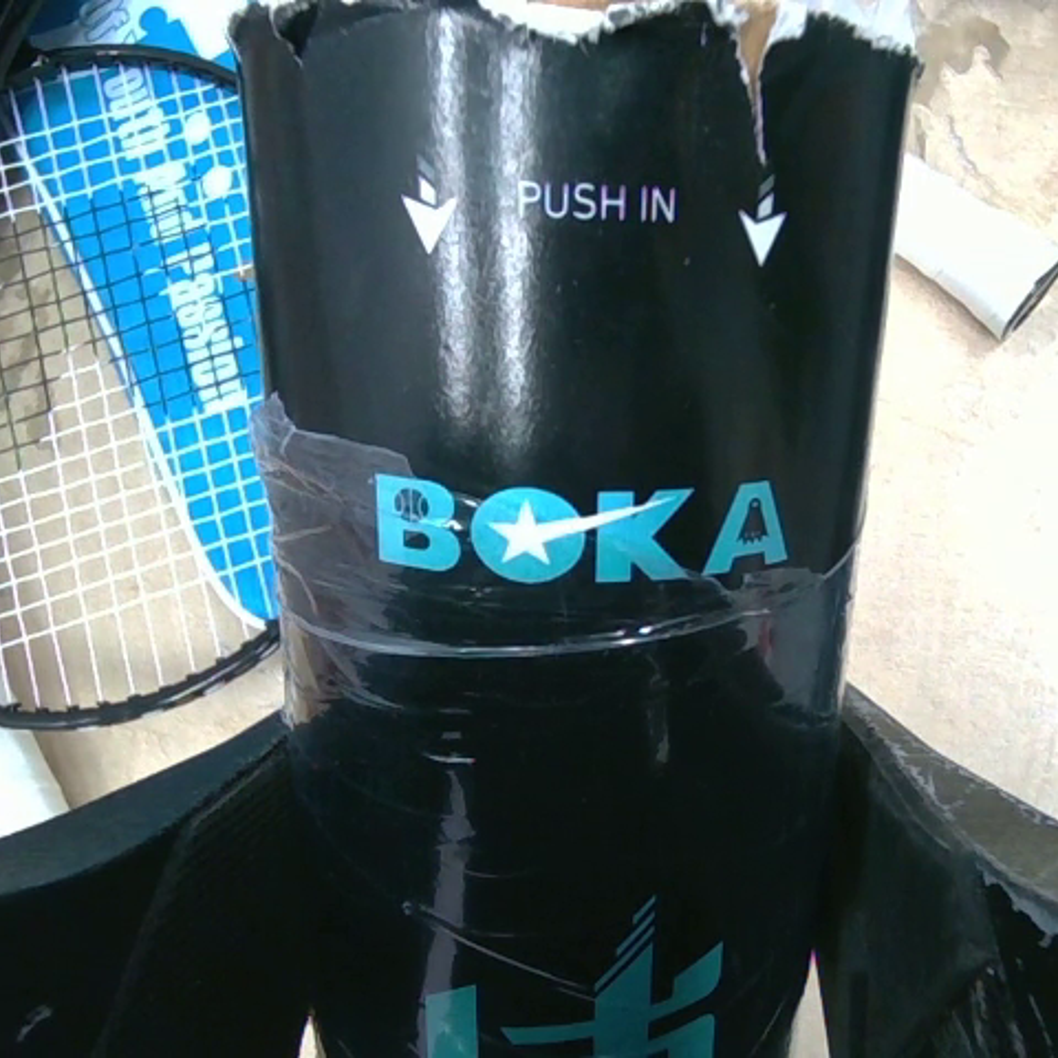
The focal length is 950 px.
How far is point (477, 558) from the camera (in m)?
0.08
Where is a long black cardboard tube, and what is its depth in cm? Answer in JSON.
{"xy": [574, 252], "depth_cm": 7.0}
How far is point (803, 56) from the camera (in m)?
0.07
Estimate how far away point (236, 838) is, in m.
0.08
